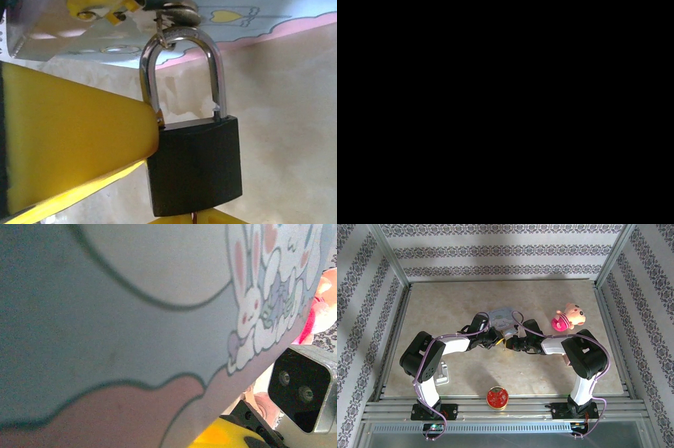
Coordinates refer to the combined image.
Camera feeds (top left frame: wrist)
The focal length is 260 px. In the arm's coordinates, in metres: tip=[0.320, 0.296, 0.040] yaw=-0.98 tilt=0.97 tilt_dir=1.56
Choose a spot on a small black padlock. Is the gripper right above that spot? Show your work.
Small black padlock: pixel (195, 166)
Where the gripper would land: (241, 206)
Error right in the picture ≈ 0.009 m (measured parallel to the ground, though from here the point appears left of the landing spot)
Error up in the picture ≈ 0.021 m
Picture right, in the arm's axes = (cos(yaw), sin(yaw)) = (cos(-0.98), sin(-0.98)) = (0.557, -0.830)
Picture up, in the arm's axes = (-sin(yaw), cos(yaw)) = (0.830, 0.557)
Move = error right × picture right + error up × picture up = 0.009 × (0.557, -0.830) + 0.021 × (0.830, 0.557) = (0.022, 0.004) m
New position = tip + move = (0.320, 0.296) + (0.022, 0.004) = (0.342, 0.300) m
Length of the move = √(0.022² + 0.004²) = 0.022 m
Lined up (within 0.02 m)? 0.022 ≥ 0.02, so no
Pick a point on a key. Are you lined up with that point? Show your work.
Key: pixel (195, 222)
Where the gripper would land: (241, 206)
Error right in the picture ≈ 0.011 m (measured parallel to the ground, though from here the point appears left of the landing spot)
Error up in the picture ≈ 0.004 m
Picture right, in the arm's axes = (cos(yaw), sin(yaw)) = (cos(-0.98), sin(-0.98)) = (0.557, -0.830)
Picture up, in the arm's axes = (-sin(yaw), cos(yaw)) = (0.830, 0.557)
Move = error right × picture right + error up × picture up = 0.011 × (0.557, -0.830) + 0.004 × (0.830, 0.557) = (0.009, -0.007) m
New position = tip + move = (0.320, 0.296) + (0.009, -0.007) = (0.329, 0.289) m
Length of the move = √(0.009² + (-0.007)²) = 0.011 m
Lined up (within 0.02 m)? 0.011 < 0.02, so yes
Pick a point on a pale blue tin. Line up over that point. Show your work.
Pale blue tin: pixel (263, 4)
Where the gripper would land: (241, 206)
Error right in the picture ≈ 0.034 m
Error up in the picture ≈ 0.066 m
Picture right, in the arm's axes = (cos(yaw), sin(yaw)) = (cos(-0.98), sin(-0.98)) = (0.557, -0.830)
Picture up, in the arm's axes = (-sin(yaw), cos(yaw)) = (0.830, 0.557)
Move = error right × picture right + error up × picture up = 0.034 × (0.557, -0.830) + 0.066 × (0.830, 0.557) = (0.074, 0.009) m
New position = tip + move = (0.320, 0.296) + (0.074, 0.009) = (0.394, 0.305) m
Length of the move = √(0.074² + 0.009²) = 0.075 m
Lined up before moving (within 0.02 m)? 0.075 ≥ 0.02, so no
